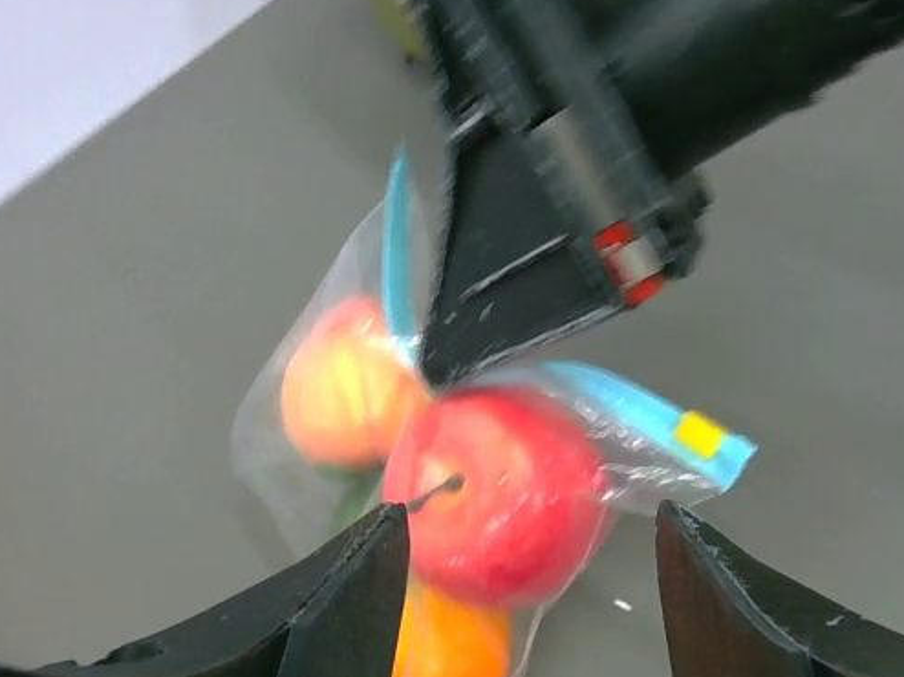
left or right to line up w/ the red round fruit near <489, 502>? left
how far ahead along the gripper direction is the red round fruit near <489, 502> approx. 0.042 m
